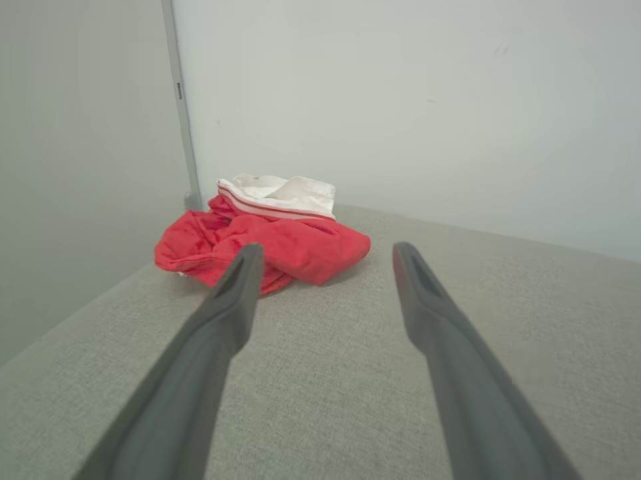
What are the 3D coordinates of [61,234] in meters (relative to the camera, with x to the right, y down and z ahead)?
(-0.499, -0.011, 0.639)

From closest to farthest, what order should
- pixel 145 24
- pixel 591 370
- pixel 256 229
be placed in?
pixel 591 370 → pixel 256 229 → pixel 145 24

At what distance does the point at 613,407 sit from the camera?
0.714 feet

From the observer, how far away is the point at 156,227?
0.84m

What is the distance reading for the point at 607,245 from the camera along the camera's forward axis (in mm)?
576

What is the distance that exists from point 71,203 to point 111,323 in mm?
456

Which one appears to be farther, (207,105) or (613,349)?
(207,105)

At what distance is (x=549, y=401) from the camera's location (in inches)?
8.85

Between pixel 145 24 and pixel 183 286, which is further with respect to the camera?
pixel 145 24

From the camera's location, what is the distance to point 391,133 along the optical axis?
25.81 inches

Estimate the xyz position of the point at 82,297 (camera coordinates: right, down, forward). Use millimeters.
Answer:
(-505, 122, 707)

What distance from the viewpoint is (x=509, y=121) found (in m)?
0.56

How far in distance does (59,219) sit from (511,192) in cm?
86.9

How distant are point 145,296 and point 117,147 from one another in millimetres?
499

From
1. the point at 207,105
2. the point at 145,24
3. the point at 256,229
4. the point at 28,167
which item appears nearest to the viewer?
the point at 256,229

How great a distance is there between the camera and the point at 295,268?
1.058 feet

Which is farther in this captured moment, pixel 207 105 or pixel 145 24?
pixel 207 105

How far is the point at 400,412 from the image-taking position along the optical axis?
22.6cm

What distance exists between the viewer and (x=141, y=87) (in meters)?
0.71

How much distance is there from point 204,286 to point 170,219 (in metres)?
0.60

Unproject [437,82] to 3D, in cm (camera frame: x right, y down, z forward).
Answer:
(21.6, -29.4, 58.0)

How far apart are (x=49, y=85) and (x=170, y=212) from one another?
0.38m

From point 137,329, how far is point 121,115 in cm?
57.0
